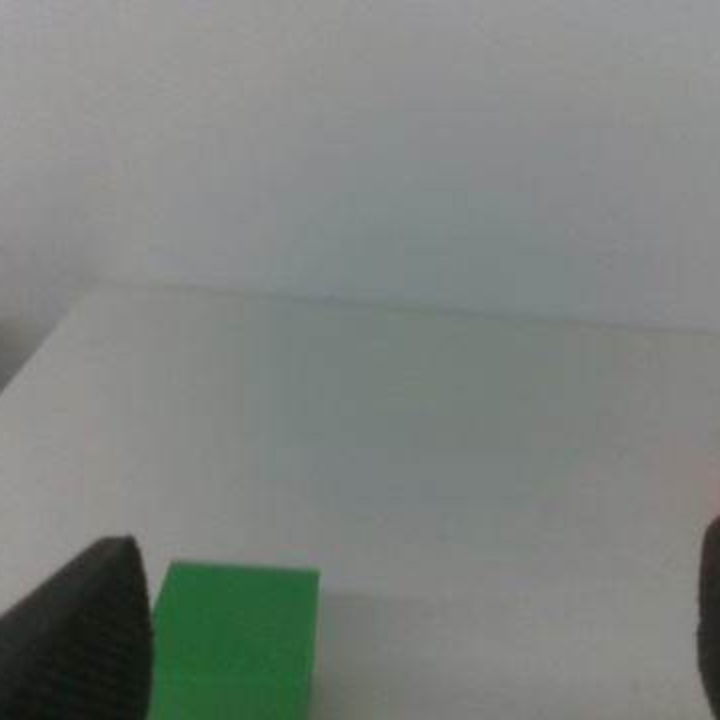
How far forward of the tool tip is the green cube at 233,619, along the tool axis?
14 cm
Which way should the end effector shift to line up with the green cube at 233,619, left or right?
left
